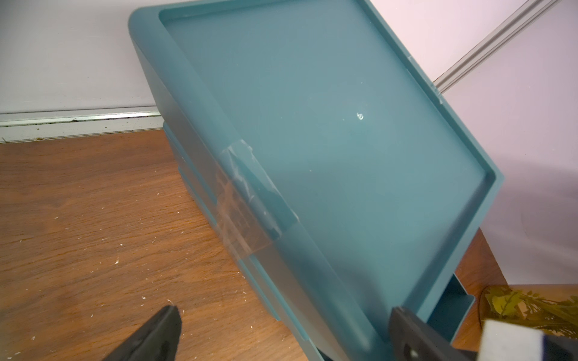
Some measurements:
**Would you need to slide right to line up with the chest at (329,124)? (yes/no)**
Yes

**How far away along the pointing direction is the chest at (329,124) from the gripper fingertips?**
0.068m

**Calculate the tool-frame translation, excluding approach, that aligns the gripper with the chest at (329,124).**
Right: 0.025m, up: 0.065m

